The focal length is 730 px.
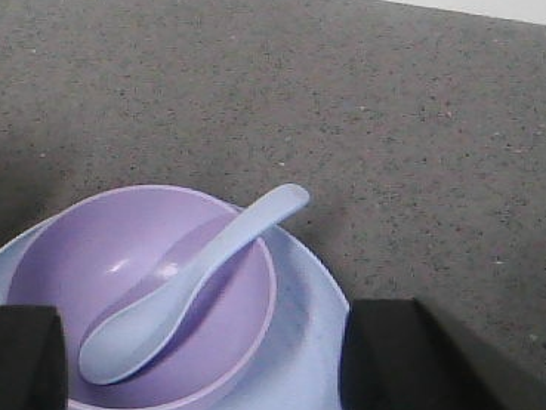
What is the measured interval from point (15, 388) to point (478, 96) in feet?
1.648

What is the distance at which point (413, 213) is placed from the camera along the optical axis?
473 millimetres

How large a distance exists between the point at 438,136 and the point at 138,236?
226 mm

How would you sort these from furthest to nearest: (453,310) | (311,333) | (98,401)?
1. (453,310)
2. (311,333)
3. (98,401)

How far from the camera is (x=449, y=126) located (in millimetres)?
527

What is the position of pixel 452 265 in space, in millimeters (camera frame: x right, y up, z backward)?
(104, -35, -447)

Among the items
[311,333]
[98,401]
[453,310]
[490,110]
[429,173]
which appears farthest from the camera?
[490,110]

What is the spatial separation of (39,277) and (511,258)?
272 mm

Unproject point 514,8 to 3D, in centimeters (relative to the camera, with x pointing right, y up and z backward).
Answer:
(19.2, 15.8, -60.2)

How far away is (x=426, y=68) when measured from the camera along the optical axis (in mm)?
569

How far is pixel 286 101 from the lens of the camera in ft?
1.785

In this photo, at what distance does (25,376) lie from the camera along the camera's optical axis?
0.300 feet

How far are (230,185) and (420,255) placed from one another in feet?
0.420

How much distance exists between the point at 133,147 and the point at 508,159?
0.253m

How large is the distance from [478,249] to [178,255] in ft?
0.588

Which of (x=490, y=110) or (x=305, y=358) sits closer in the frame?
(x=305, y=358)

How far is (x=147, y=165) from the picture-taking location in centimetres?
49.9

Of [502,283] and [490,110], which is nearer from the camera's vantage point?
[502,283]

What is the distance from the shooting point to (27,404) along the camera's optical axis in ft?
0.290

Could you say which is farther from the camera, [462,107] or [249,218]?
[462,107]

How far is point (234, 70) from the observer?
56.9 centimetres

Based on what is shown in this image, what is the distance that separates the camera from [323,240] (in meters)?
0.458

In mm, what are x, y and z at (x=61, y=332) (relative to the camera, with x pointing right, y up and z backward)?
(-32, -19, -110)
